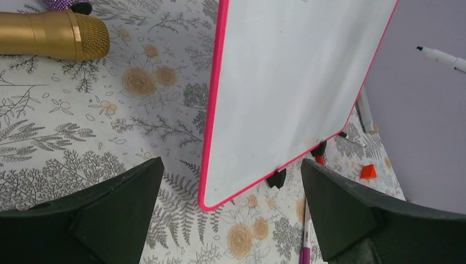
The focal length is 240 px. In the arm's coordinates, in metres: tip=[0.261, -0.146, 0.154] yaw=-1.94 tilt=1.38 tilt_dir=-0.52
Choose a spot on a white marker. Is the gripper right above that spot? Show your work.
White marker: pixel (436, 55)
Where the gripper would land: (150, 199)
Offset right in the image ≈ 0.170 m
Offset up in the image ≈ 0.116 m
Image right, in the arm's axes = (cos(yaw), sin(yaw)) = (cos(-1.94), sin(-1.94)) = (-0.361, -0.933)
Image up, in the arm's axes = (-sin(yaw), cos(yaw)) = (0.933, -0.361)
Move = offset right · image right + offset up · image up = 0.170 · (-0.361, -0.933) + 0.116 · (0.933, -0.361) = (0.047, -0.200) m
Goal = tip + move = (0.261, -0.146) + (0.047, -0.200) = (0.308, -0.346) m
Distance to move = √(0.047² + (-0.200)²) = 0.205 m
Lined up (within 0.02 m)? 0.205 ≥ 0.02, so no
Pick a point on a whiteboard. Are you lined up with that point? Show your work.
Whiteboard: pixel (297, 46)
Where the gripper would land: (150, 199)
Offset right in the image ≈ 0.081 m
Offset up in the image ≈ 0.146 m
Image right, in the arm's axes = (cos(yaw), sin(yaw)) = (cos(-1.94), sin(-1.94)) = (-0.361, -0.933)
Image up, in the arm's axes = (-sin(yaw), cos(yaw)) = (0.933, -0.361)
Move = offset right · image right + offset up · image up = 0.081 · (-0.361, -0.933) + 0.146 · (0.933, -0.361) = (0.107, -0.128) m
Goal = tip + move = (0.261, -0.146) + (0.107, -0.128) = (0.368, -0.274) m
Distance to move = √(0.107² + (-0.128)²) = 0.167 m
Lined up (within 0.02 m)? 0.167 ≥ 0.02, so no
